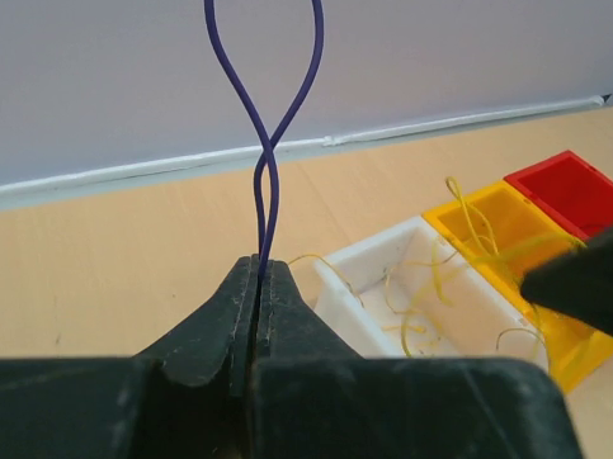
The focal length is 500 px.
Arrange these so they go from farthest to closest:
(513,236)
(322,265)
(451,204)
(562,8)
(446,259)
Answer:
(562,8) > (513,236) > (451,204) > (446,259) > (322,265)

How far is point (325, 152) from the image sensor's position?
0.622 m

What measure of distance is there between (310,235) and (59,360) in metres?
0.478

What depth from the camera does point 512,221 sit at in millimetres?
504

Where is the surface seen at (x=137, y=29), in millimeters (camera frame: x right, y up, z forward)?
(-149, 177, 425)

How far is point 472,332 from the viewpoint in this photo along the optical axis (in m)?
0.428

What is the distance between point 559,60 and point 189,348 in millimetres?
800

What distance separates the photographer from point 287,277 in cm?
12.4

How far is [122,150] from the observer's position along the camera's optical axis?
515 mm

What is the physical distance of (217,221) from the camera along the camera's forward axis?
500 millimetres

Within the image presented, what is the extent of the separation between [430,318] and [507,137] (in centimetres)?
36.0

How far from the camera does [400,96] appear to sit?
640 millimetres

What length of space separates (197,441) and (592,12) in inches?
31.68

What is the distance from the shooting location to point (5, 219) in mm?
451

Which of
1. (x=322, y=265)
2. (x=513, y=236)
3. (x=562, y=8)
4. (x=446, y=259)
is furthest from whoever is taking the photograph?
(x=562, y=8)

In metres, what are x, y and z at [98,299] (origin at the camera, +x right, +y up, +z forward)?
(-0.178, -0.060, 0.416)

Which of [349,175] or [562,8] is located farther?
[562,8]

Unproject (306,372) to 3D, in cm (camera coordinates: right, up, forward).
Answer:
(0.0, -0.9, 3.3)

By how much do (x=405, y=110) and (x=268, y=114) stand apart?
0.203 m

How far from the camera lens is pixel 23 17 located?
377 millimetres

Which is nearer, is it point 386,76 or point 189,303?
point 189,303

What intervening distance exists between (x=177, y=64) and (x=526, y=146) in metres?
0.488

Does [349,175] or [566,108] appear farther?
[566,108]
